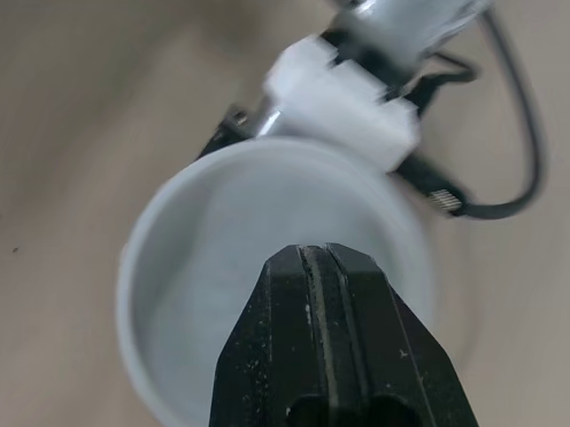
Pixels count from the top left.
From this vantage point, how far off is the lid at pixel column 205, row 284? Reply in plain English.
10.7 cm, roughly.
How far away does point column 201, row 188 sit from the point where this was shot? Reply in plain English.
10.4 cm or so.
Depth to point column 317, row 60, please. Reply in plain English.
The depth is 13.8 cm.
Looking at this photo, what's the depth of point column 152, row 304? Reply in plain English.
The camera is 10.2 cm from point column 152, row 304.
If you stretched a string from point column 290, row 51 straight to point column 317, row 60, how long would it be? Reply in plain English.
~0.9 cm
